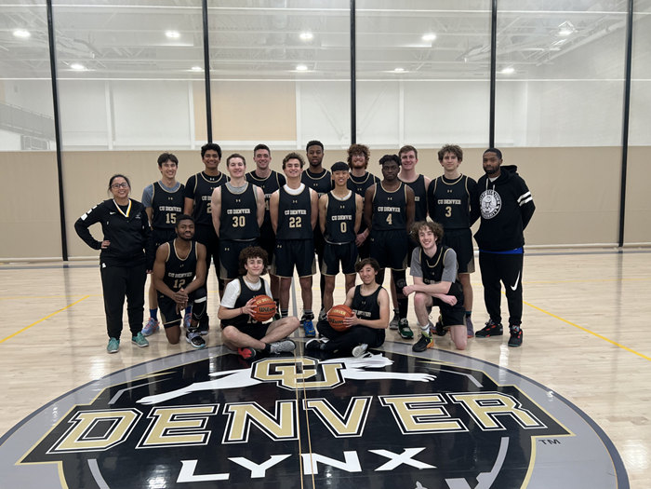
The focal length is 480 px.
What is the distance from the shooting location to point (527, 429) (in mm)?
2758

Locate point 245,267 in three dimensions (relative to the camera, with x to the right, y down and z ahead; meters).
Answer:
(-0.68, 0.20, 4.13)

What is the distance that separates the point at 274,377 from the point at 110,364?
1444 mm

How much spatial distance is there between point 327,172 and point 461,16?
6.85 m

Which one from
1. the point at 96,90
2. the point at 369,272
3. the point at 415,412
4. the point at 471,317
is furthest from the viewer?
the point at 96,90

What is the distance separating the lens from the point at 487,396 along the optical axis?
3.22m

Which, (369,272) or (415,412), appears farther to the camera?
(369,272)

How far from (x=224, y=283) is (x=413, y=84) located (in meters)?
6.96

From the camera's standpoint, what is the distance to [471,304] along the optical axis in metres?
4.60

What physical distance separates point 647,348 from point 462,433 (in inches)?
99.4

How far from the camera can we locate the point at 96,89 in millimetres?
9469

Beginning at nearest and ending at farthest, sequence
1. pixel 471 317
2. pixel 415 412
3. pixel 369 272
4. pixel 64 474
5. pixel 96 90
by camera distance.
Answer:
1. pixel 64 474
2. pixel 415 412
3. pixel 369 272
4. pixel 471 317
5. pixel 96 90

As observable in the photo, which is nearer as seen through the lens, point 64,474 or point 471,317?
point 64,474

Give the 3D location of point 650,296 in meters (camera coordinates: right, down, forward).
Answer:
(4.14, 0.66, 6.13)

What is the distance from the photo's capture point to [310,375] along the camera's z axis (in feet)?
11.7

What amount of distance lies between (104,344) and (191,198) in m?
1.59

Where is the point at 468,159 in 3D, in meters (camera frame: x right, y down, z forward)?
(3.01, -1.78, 10.16)

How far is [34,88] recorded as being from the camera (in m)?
9.31

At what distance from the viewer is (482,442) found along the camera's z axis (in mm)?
2607

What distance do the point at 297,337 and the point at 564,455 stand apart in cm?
256

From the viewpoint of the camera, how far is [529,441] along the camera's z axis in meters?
2.62

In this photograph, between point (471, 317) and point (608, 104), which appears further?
point (608, 104)

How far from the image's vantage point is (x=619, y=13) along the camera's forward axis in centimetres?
1016
